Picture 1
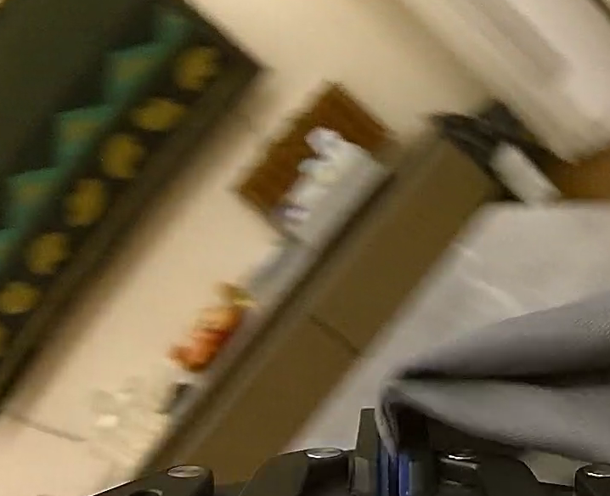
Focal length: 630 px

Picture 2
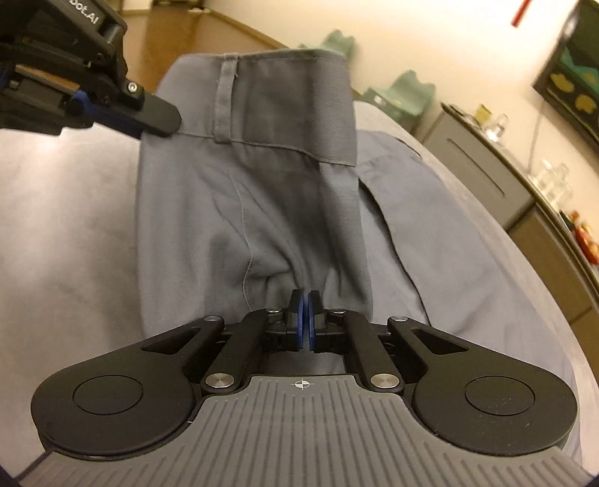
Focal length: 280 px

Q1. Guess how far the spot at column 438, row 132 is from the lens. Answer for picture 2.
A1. It's about 1.19m away.

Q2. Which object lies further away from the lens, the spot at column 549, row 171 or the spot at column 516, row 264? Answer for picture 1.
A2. The spot at column 549, row 171 sits farther back.

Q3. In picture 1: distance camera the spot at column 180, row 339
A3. 1.84m from the camera.

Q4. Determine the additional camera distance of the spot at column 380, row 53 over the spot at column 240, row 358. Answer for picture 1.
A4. The gap is 0.39m.

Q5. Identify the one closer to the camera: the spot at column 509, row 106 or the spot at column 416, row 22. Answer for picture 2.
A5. That would be the spot at column 509, row 106.

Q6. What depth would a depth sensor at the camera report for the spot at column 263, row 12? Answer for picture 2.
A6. The depth is 2.22m.

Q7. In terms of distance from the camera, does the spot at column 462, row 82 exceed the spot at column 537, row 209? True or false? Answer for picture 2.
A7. true

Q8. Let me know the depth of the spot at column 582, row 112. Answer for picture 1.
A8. It's roughly 1.64m from the lens.

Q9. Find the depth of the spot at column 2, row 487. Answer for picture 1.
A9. That's 1.78m.

